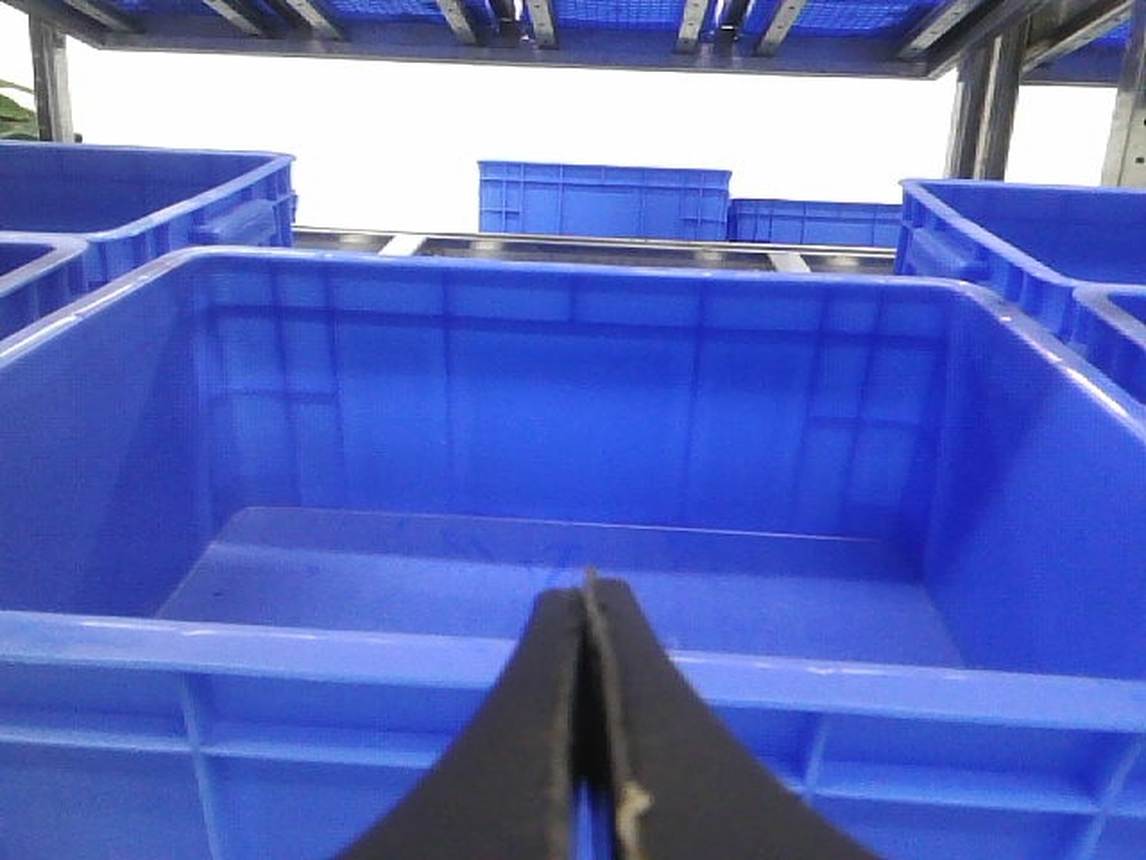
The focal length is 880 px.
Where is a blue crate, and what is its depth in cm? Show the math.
Location: (527, 197)
Edges: (481, 196), (726, 206)
Apparent size = √((726 - 481)² + (206 - 196)²) = 245 px
Physical size ≈ 41.8 cm
Distance from the camera = focal length × physical size / apparent size = 880 × 41.8 / 245 = 150.1 cm
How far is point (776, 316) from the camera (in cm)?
47.5
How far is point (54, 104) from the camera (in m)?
1.978
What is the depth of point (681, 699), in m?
0.084
